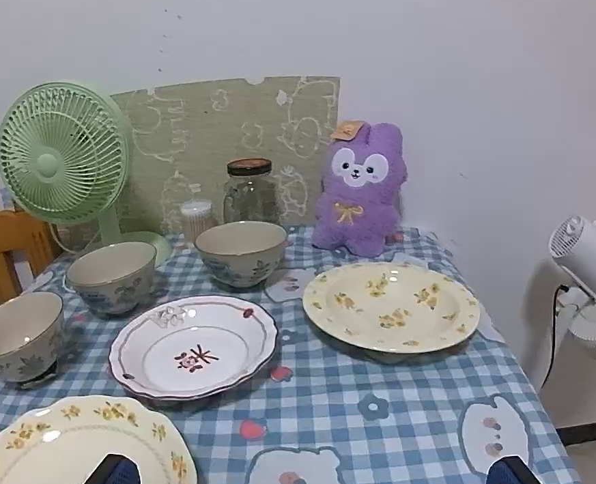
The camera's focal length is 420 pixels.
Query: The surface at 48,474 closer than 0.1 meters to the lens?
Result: No.
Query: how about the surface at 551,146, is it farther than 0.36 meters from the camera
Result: Yes.
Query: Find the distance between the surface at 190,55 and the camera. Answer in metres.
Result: 0.658 meters.
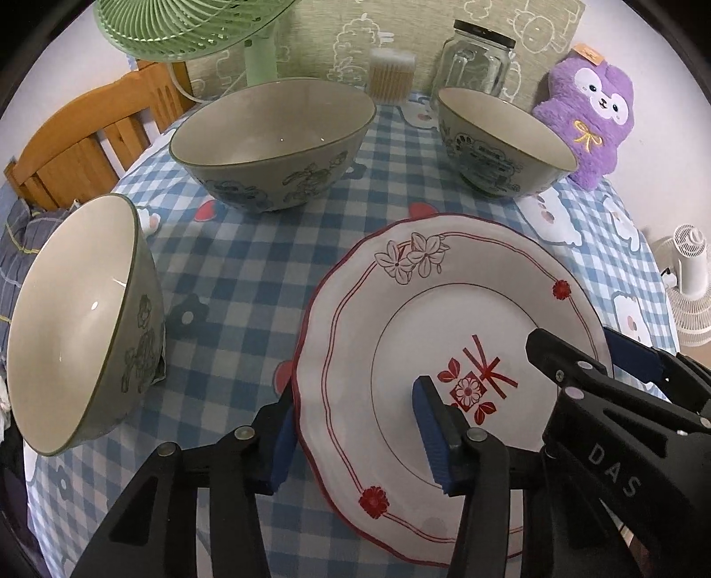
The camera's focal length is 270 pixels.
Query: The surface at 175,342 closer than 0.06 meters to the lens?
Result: No.
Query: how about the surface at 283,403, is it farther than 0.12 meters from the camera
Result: No.
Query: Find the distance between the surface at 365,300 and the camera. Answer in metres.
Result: 0.124 meters.
